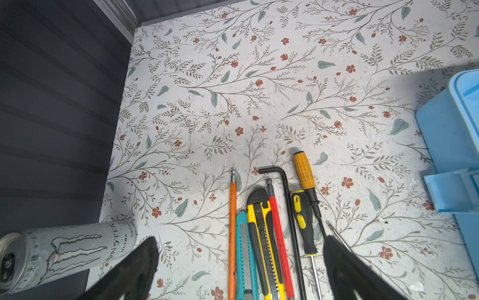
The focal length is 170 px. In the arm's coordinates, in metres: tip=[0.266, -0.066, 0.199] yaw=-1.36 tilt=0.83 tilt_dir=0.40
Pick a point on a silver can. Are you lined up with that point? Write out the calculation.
Silver can: at (42, 254)
Where the gripper would land, going straight down: (260, 226)
Offset right in the picture ≈ -0.224 m
Offset up in the picture ≈ -0.020 m
Picture right, in the arm's axes = (cos(yaw), sin(yaw)) = (cos(-1.36), sin(-1.36)) = (0.209, -0.978)
Picture up, in the arm's axes = (-sin(yaw), cos(yaw)) = (0.978, 0.209)
Move = offset right * picture right + offset up * picture up = -0.224 * (0.209, -0.978) + (-0.020) * (0.978, 0.209) = (-0.066, 0.215) m
Goal = tip + move = (0.266, -0.066) + (-0.066, 0.215) = (0.200, 0.149) m
Length of the move = sqrt((-0.066)^2 + 0.215^2) = 0.225 m
Lined up (within 0.02 m)? 0.225 >= 0.02, so no
